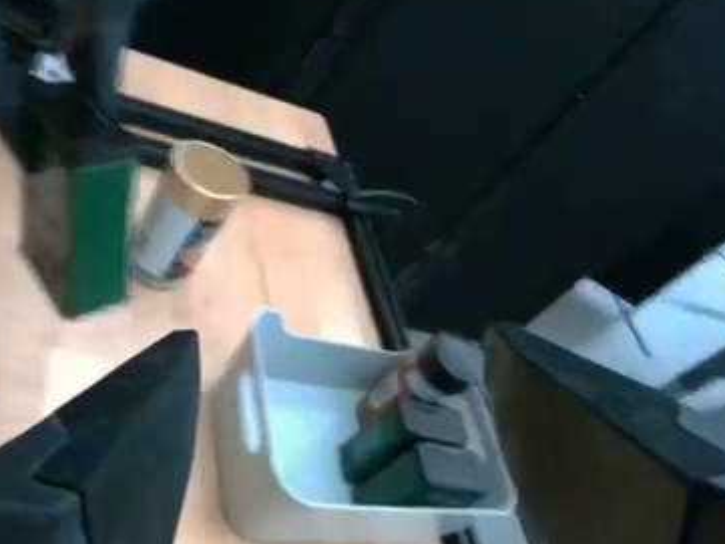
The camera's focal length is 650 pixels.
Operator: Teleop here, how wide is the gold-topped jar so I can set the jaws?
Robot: 5 cm
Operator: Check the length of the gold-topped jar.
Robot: 12 cm
